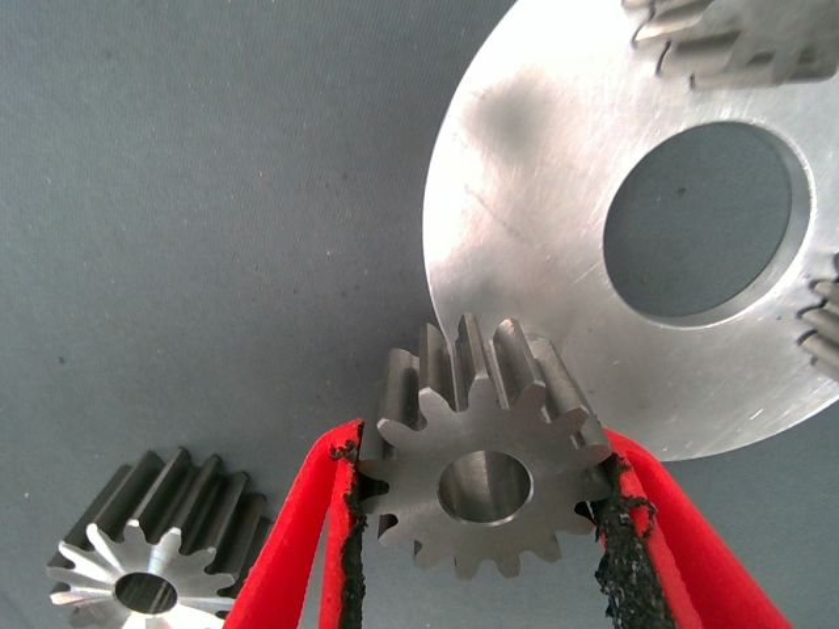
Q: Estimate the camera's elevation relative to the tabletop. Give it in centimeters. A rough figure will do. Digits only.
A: 13
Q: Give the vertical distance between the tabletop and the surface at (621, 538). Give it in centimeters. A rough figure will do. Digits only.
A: 7
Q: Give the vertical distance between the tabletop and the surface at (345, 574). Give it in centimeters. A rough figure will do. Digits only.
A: 8
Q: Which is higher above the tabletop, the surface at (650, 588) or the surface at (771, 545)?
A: surface at (650, 588)
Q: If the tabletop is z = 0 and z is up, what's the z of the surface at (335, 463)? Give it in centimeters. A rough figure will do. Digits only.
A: 6
